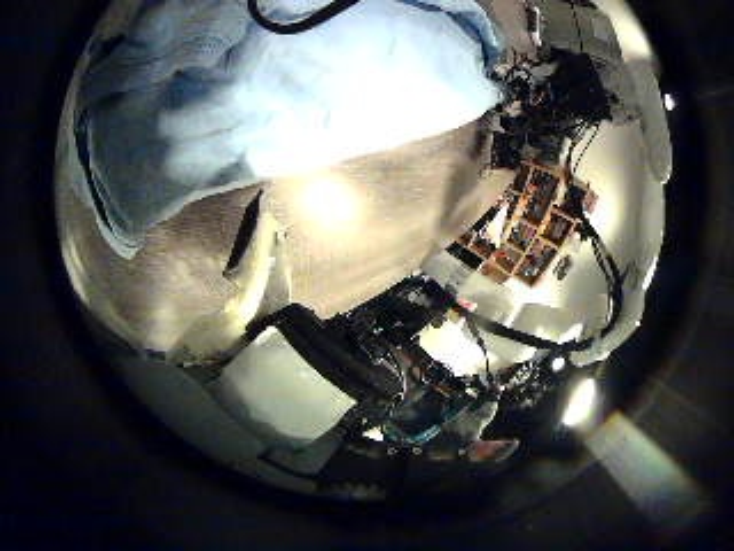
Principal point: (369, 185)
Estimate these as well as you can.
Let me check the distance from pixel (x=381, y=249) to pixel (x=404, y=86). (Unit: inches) 7.3 inches
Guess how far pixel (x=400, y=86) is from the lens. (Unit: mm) 123 millimeters
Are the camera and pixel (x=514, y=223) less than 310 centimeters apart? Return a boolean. true
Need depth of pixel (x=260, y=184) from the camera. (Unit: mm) 103 millimeters
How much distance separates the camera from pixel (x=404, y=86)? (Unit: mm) 126 millimeters
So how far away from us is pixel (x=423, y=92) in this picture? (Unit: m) 0.141 meters
